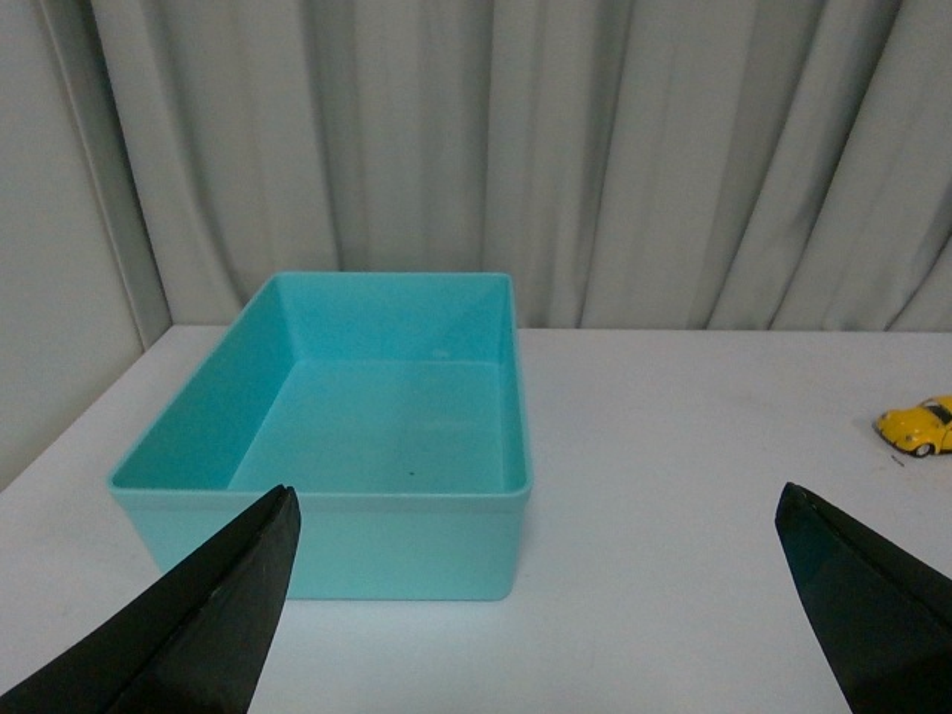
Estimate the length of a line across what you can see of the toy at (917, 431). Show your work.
Real size ~ 4.2 cm
Opposite edges: (912, 408), (923, 456)
Size in pixels = sqrt((923 - 912)**2 + (456 - 408)**2) = 49 px
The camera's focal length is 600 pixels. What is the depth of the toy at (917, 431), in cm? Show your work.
Depth = focal length * real size / size in pixels = 600 * 4.2 / 49 = 51.4 cm
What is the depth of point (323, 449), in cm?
50.3
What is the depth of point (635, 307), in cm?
65.8
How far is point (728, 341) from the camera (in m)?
0.693
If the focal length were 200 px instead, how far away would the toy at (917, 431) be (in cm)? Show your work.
Depth = focal length * real size / size in pixels = 200 * 4.2 / 49 = 17.1 cm
